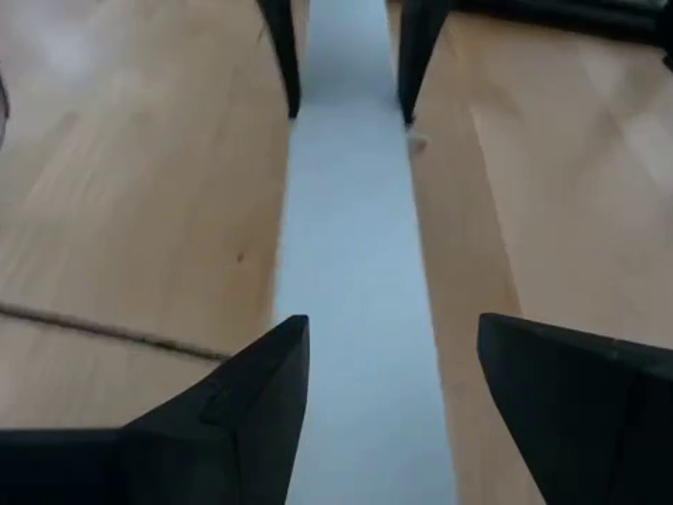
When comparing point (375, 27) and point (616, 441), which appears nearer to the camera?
point (616, 441)

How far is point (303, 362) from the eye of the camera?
0.297ft

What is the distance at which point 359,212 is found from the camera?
17.2 centimetres

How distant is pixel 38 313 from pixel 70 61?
208mm

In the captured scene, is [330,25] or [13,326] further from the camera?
[330,25]

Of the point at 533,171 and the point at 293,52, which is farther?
the point at 533,171

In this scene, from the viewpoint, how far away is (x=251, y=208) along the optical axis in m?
0.252

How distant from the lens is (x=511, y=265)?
246mm

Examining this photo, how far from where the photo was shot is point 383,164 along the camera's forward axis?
0.622ft

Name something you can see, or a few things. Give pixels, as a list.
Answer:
- thin dark cord (49, 320)

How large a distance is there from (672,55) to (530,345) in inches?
21.16

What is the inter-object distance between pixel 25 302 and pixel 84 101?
5.98 inches

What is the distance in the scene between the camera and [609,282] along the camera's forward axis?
0.247 metres

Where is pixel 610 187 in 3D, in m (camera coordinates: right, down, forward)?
(0.190, -0.045, 0.305)

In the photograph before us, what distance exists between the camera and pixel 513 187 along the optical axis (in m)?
0.292

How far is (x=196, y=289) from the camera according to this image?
21.4cm

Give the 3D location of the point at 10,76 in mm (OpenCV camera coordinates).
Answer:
(-210, -113, 301)

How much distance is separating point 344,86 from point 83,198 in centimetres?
14.7
